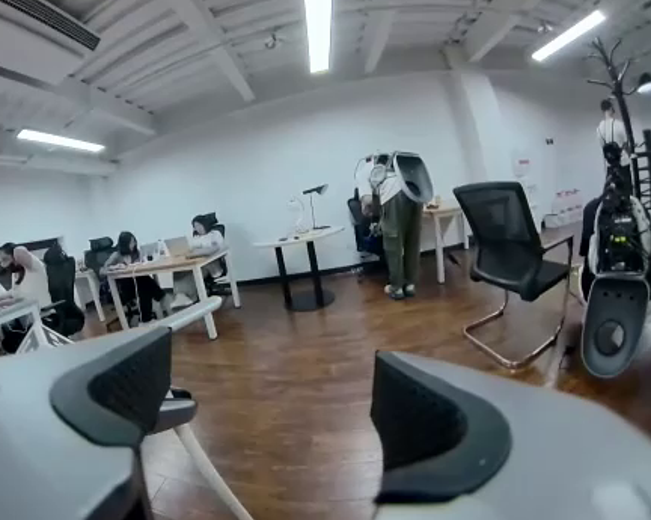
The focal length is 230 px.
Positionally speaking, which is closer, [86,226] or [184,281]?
[184,281]

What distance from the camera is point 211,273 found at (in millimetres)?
2269

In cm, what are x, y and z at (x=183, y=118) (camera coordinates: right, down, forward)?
(-197.1, -202.2, 242.5)

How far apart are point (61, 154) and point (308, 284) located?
3990 millimetres

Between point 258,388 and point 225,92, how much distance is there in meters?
3.394

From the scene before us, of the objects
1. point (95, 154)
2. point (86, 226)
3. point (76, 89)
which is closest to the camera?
point (76, 89)

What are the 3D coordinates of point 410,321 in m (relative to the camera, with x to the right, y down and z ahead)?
(0.662, 0.479, 1.785)

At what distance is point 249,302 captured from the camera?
2.600m

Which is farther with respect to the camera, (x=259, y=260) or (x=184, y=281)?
(x=259, y=260)

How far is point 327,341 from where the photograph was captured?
1.692 meters

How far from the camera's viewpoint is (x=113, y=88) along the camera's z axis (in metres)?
1.408

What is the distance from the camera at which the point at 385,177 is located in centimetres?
190.7

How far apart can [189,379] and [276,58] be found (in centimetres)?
338.0

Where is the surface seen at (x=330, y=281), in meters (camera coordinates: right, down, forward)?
(0.070, 0.269, 2.965)

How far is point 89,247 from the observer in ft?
8.866

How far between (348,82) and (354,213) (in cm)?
175.3

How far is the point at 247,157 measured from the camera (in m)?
2.694

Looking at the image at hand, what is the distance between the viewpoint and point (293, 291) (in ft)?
8.936

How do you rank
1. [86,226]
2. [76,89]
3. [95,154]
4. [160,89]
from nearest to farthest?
[76,89], [160,89], [95,154], [86,226]

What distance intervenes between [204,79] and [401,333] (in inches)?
133.97

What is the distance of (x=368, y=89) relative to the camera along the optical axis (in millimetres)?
2566

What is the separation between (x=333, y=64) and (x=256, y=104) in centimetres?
118.7

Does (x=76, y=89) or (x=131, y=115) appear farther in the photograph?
(x=131, y=115)
